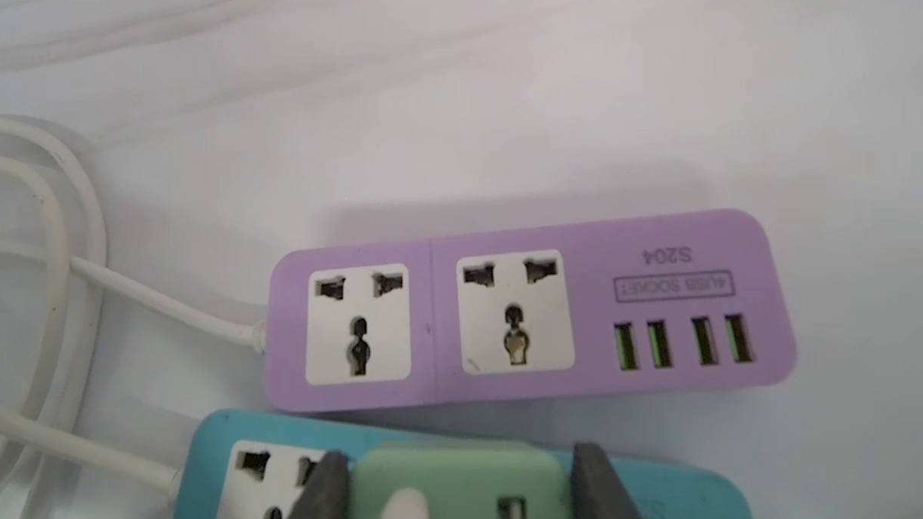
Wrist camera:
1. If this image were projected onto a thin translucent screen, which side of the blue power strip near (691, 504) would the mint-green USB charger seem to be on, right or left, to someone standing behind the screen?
right
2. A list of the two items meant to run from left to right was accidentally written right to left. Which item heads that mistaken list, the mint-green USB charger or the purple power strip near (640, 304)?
the purple power strip
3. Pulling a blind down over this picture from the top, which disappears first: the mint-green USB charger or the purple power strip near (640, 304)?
the purple power strip
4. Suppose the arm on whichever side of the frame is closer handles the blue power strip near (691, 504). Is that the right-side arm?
yes
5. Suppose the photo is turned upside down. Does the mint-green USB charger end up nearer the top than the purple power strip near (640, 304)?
yes
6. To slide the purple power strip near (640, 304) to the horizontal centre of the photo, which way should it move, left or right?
left
